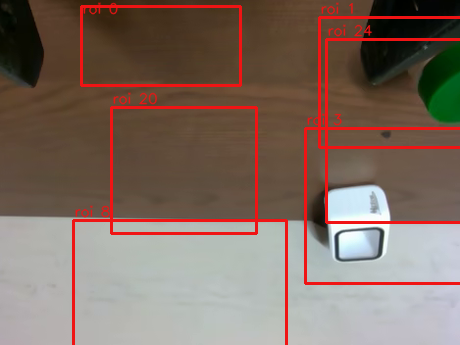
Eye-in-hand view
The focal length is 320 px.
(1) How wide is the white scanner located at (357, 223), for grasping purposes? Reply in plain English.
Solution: Approximately 85 mm.
